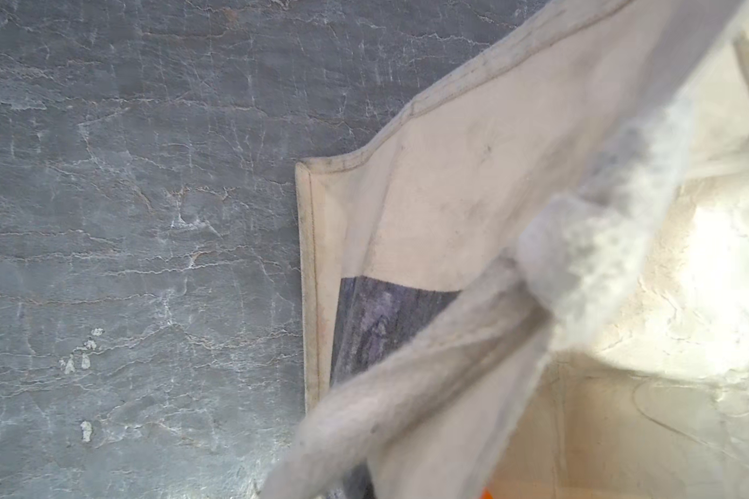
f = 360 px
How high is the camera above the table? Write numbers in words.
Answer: Thirty-two centimetres.
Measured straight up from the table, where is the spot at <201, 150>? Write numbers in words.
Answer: Zero centimetres.
